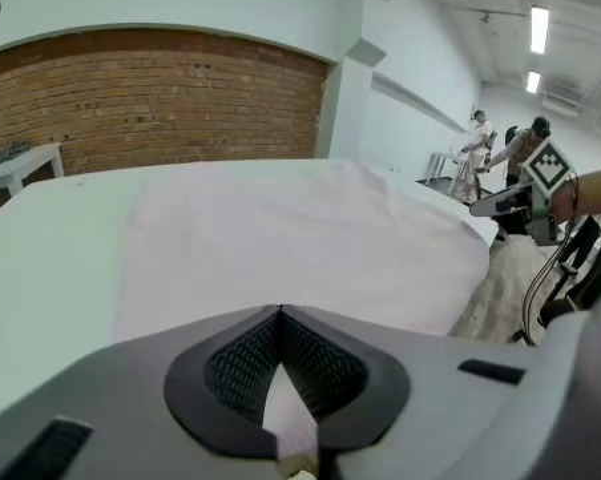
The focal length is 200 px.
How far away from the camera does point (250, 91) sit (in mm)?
1203

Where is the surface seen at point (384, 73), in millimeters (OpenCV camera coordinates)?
(982, -1760, 1687)

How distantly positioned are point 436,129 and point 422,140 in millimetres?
643

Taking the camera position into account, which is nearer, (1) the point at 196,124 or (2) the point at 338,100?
(1) the point at 196,124

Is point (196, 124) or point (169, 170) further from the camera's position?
point (196, 124)

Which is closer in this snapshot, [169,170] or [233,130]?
[169,170]

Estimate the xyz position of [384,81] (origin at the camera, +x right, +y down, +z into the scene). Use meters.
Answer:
(1.041, -1.786, 1.840)

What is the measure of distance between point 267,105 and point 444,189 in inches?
170.30

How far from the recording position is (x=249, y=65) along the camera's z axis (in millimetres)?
1084

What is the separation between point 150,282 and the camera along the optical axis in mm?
163

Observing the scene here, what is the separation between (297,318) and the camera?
99 mm

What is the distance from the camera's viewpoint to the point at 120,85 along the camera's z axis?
69.6 centimetres

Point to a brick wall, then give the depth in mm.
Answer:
(144, 95), 820 mm

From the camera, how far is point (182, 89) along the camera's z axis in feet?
3.088

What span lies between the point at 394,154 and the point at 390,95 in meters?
0.912

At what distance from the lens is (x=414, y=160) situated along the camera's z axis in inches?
125.63

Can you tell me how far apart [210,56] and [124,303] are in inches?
60.45

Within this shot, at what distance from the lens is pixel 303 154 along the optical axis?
1817 millimetres

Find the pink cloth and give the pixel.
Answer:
[283,400]
